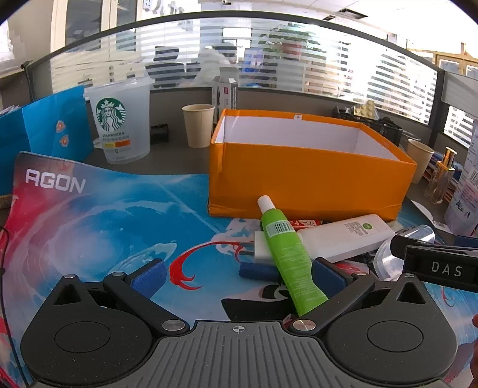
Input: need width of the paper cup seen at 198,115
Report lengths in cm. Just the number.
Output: 6.0
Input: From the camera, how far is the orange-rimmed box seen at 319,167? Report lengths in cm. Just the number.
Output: 24.8
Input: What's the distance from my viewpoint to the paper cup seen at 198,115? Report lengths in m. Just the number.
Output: 0.442
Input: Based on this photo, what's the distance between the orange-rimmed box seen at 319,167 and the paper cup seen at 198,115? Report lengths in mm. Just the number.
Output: 305
